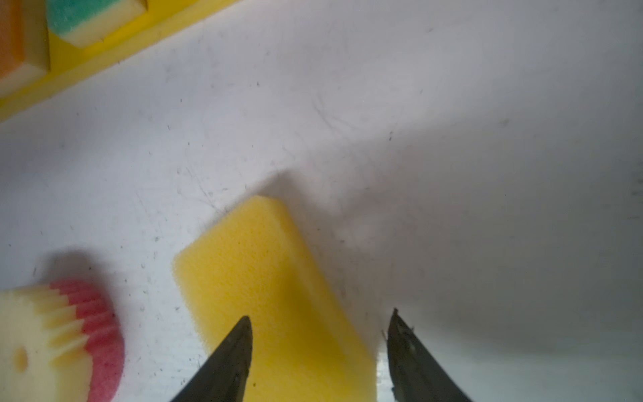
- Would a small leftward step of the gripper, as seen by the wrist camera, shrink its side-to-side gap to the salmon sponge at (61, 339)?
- yes
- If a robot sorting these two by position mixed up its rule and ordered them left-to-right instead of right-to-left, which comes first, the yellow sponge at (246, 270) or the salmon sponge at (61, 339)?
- the salmon sponge
